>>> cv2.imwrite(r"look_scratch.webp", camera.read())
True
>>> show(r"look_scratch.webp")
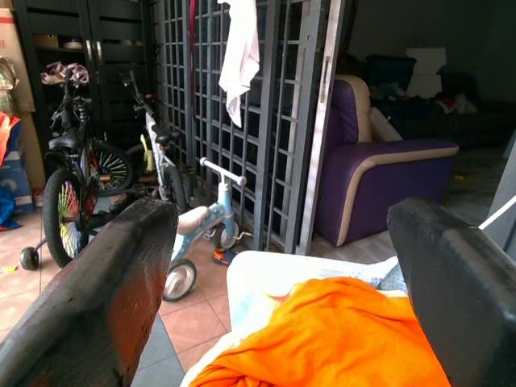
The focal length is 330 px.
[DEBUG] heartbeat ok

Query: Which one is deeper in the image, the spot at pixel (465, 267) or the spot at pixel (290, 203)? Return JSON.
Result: {"estimate": "spot at pixel (290, 203)"}
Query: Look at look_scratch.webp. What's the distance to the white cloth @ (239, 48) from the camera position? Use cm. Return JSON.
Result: {"estimate_cm": 123.0}
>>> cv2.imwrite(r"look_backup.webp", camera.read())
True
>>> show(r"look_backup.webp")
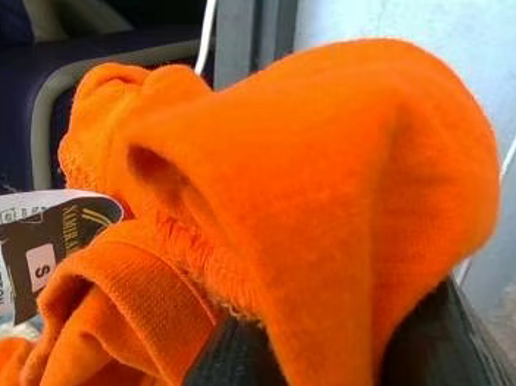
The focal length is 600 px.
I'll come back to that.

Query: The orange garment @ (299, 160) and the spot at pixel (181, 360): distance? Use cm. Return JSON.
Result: {"estimate_cm": 4.0}
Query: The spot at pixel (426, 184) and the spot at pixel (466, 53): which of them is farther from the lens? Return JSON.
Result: {"estimate": "spot at pixel (466, 53)"}
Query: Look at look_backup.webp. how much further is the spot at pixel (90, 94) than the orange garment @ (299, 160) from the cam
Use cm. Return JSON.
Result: {"estimate_cm": 7.7}
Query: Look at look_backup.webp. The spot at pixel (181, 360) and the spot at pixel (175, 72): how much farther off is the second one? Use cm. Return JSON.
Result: {"estimate_cm": 3.9}
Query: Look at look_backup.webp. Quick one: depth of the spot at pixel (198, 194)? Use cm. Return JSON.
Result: {"estimate_cm": 6.5}
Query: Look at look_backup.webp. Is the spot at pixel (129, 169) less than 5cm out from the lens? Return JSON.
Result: {"estimate": false}
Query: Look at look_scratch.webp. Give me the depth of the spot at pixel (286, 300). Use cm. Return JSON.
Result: {"estimate_cm": 42.0}
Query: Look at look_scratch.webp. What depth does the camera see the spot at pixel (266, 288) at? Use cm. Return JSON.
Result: {"estimate_cm": 46.2}
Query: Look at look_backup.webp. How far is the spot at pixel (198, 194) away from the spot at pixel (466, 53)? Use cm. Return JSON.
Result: {"estimate_cm": 65.5}
